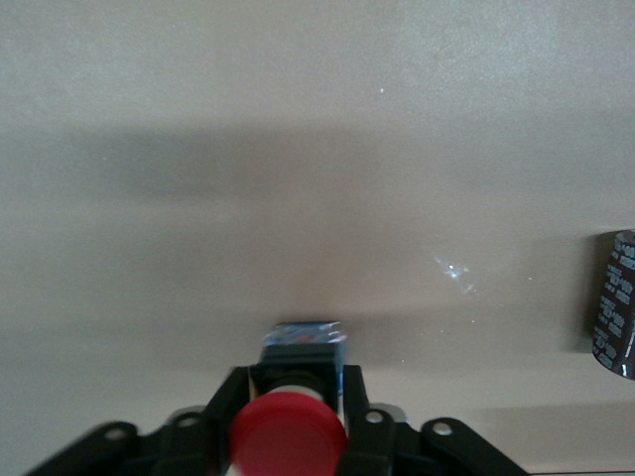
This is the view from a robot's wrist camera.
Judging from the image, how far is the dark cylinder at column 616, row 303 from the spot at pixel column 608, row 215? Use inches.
About 1.5 inches
